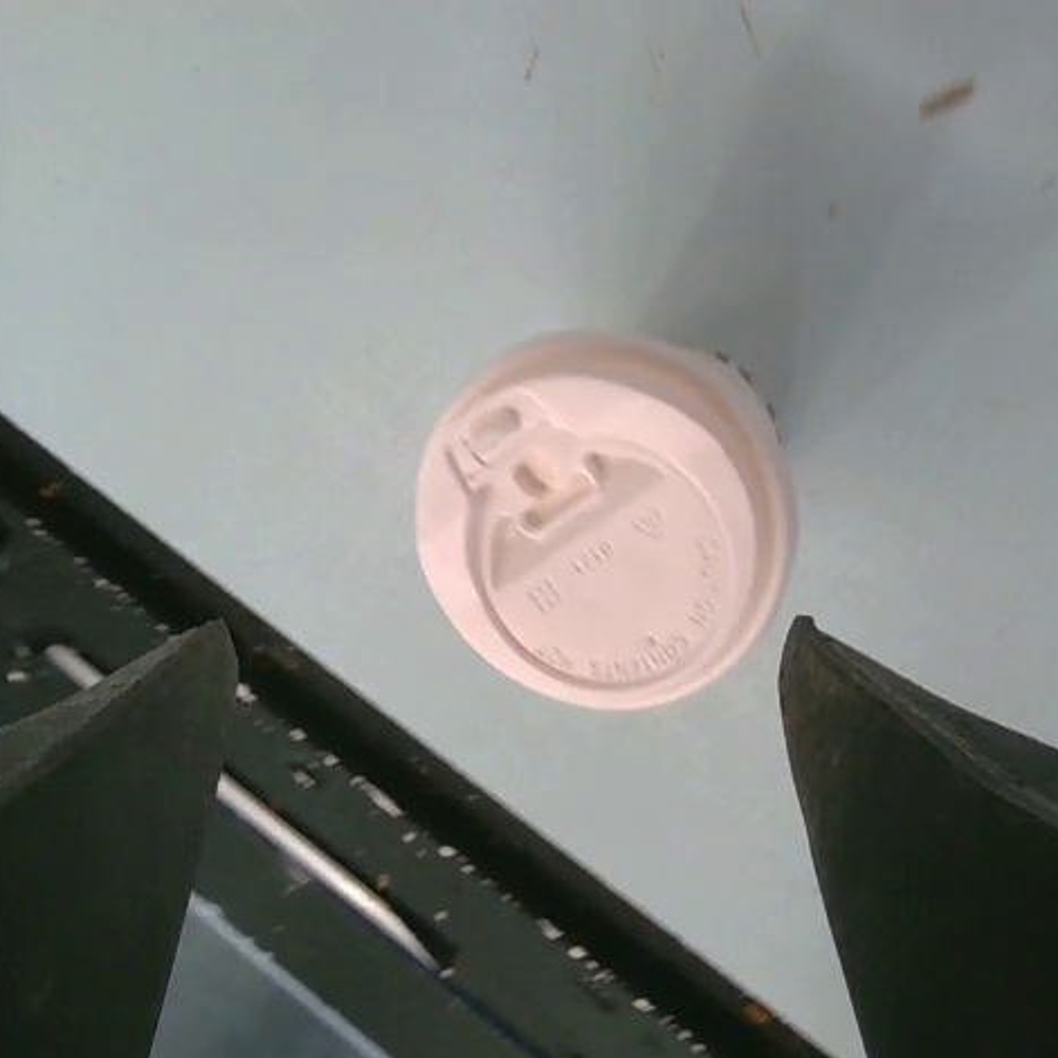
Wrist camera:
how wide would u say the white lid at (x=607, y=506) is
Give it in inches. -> 3.3 in
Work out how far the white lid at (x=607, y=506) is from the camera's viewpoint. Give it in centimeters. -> 21.3 cm
